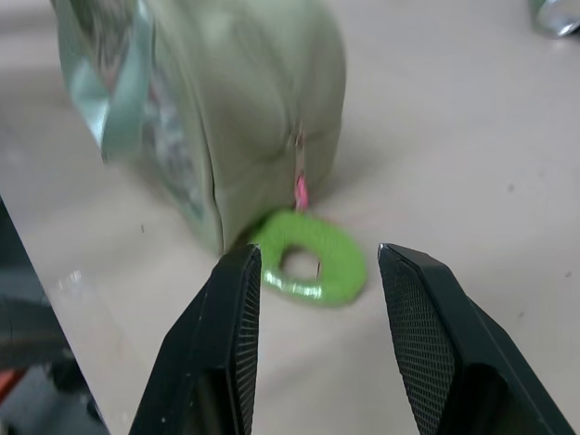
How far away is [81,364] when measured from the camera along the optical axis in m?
0.200

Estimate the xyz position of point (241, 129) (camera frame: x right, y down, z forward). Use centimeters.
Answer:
(-2.3, -4.1, 17.2)

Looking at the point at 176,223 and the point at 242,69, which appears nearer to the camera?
the point at 242,69

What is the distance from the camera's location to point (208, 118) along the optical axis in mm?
159

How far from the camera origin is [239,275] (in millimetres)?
77

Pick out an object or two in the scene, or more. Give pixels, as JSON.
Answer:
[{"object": "red cord", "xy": [299, 192]}]

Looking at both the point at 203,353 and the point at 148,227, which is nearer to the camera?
the point at 203,353

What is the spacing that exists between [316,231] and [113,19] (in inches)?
6.20

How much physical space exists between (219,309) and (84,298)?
0.194 m

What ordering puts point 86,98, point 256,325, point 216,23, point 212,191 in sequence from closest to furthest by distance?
point 256,325, point 216,23, point 212,191, point 86,98

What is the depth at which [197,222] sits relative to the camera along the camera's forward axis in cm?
22.3

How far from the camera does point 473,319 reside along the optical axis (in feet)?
0.214

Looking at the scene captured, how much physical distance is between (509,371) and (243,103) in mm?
144

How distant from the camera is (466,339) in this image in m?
0.062

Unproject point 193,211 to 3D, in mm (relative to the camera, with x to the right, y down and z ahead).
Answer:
(-58, -3, 220)

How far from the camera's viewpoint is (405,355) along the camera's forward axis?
3.19 inches

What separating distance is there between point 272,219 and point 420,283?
0.522 feet

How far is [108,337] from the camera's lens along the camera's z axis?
0.209m
